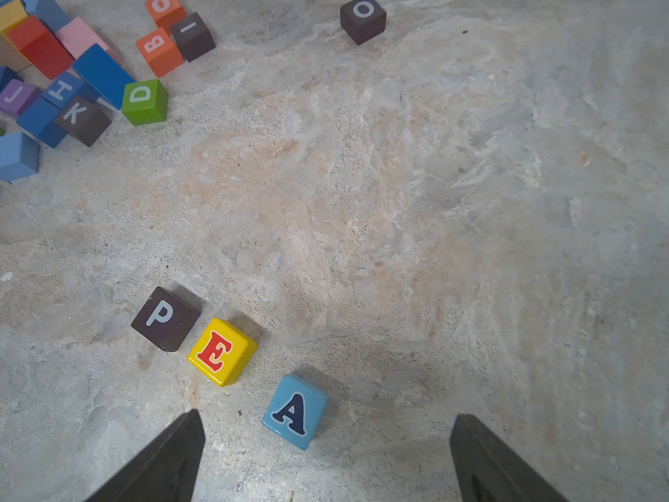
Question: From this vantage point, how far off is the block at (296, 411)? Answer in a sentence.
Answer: Its depth is about 15.7 centimeters.

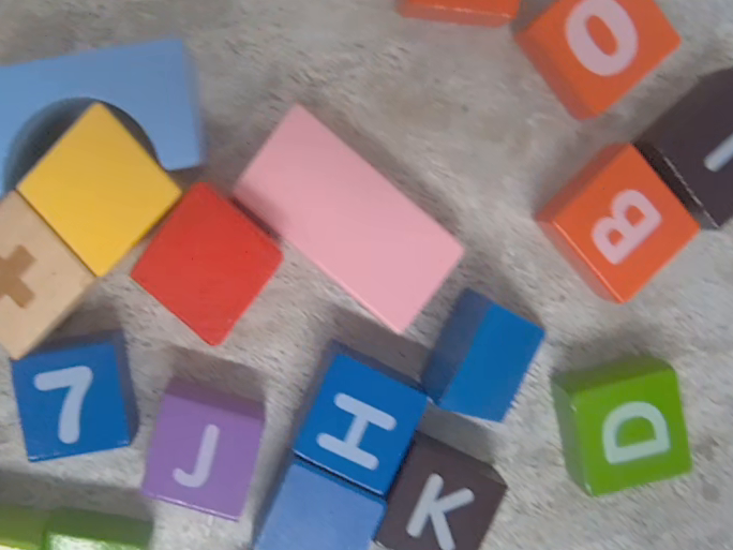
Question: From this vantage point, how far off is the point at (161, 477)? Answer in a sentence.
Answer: Its depth is about 19.6 centimeters.

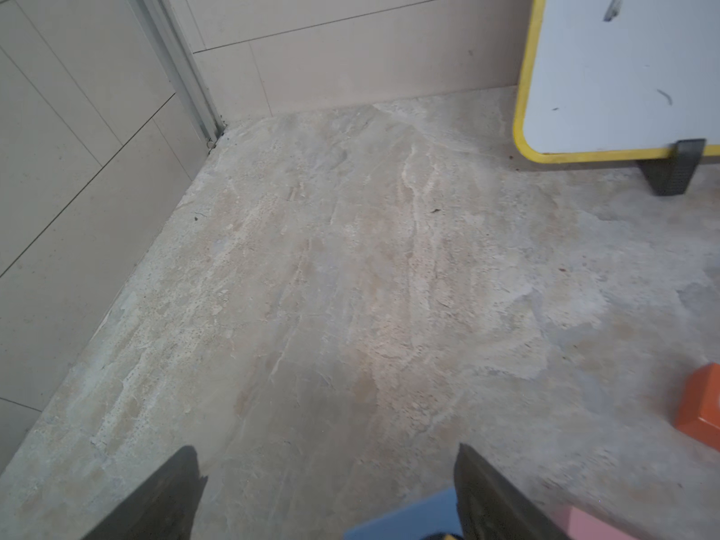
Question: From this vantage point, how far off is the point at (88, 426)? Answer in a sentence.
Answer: Its depth is about 17.3 centimeters.

